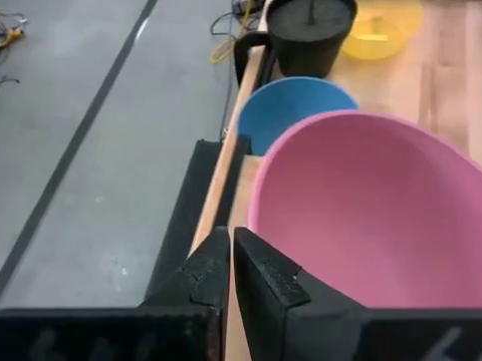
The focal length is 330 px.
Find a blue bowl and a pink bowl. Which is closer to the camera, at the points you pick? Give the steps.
Blue bowl: pixel (297, 96), depth ≈ 43.3 cm
Pink bowl: pixel (385, 212), depth ≈ 19.4 cm
Compare the depths: 19.4 < 43.3
Closer to the camera: pink bowl
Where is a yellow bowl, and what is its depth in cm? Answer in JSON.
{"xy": [387, 24], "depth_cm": 50.4}
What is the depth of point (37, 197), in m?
1.619
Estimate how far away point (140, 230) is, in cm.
142.3
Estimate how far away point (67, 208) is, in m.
1.552
